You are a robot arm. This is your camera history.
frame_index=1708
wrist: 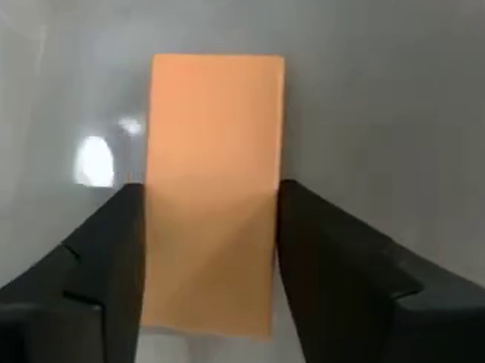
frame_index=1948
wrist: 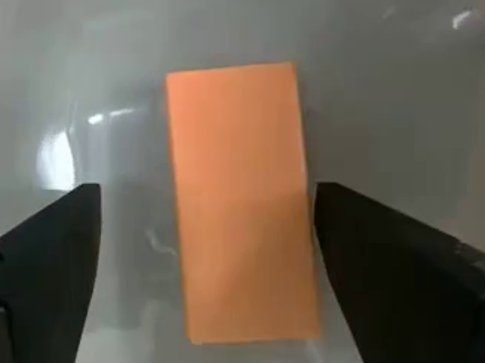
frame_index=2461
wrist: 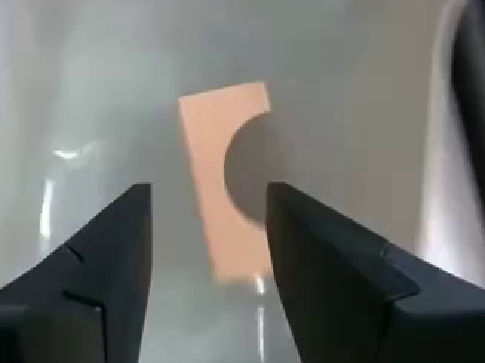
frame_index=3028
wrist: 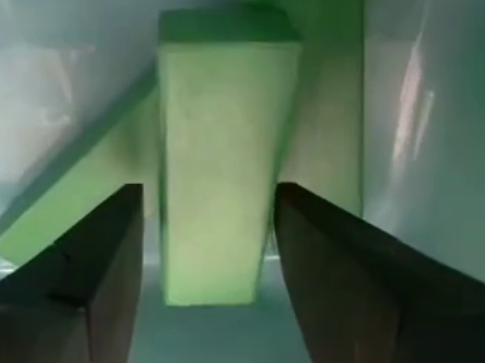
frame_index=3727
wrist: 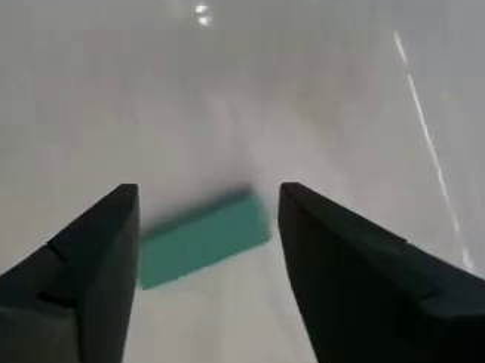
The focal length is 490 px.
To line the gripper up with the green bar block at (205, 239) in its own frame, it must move 8 centimetres down.
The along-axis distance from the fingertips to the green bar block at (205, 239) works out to 11 centimetres.
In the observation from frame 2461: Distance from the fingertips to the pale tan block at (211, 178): 8 centimetres.
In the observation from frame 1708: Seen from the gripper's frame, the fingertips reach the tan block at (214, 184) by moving 0 centimetres to the left, 1 centimetre up and 1 centimetre back.
